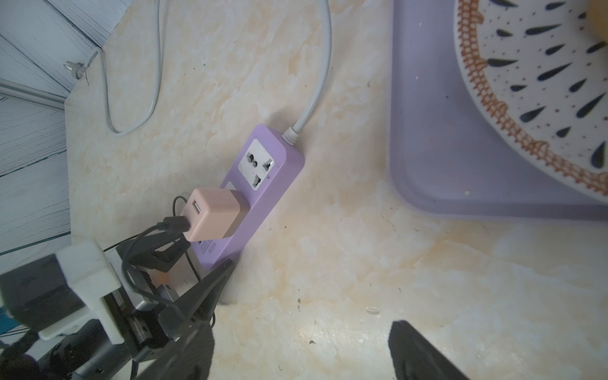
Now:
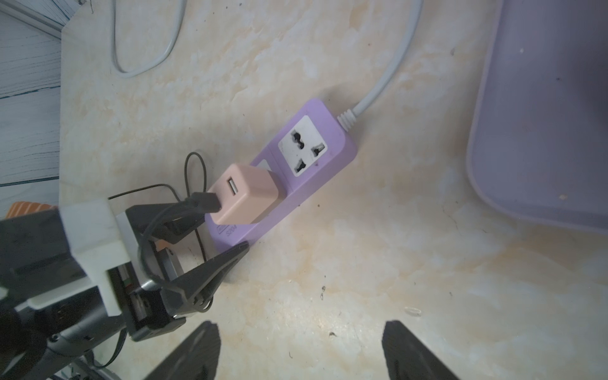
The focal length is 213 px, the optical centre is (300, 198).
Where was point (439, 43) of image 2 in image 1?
[357, 79]
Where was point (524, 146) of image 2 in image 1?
[431, 155]
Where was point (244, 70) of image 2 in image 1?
[213, 118]
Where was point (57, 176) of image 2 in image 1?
[69, 231]
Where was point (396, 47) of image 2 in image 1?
[326, 85]
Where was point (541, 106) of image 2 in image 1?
[437, 121]
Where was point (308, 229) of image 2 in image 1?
[280, 249]
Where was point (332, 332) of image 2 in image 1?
[311, 341]
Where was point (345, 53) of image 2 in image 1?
[289, 95]
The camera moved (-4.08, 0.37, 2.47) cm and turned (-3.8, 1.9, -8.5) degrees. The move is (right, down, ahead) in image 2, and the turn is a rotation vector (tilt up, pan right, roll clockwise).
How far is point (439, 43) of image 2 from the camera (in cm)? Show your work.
Same point in image 1: (357, 79)
Lens distortion: small, but non-square pixels can throw off triangulation
Depth by eye ~ 14.7 cm
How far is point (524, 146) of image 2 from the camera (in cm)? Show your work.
Same point in image 1: (431, 155)
Lens distortion: small
With the camera's turn undone = (431, 155) rotated by (3.8, -1.9, 8.5) degrees = (429, 160)
Parallax in x = 429 - 524 = -95 px
Pixels from centre = 429 - 300 = 129 px
Depth = (focal length * move right - pixels from centre * move ahead) / parallax = (213 * (-4.08) - 129 * 2.47) / (-95) = (-869.04 - 318.63) / (-95) = -1187.67 / (-95) = 12.5 cm
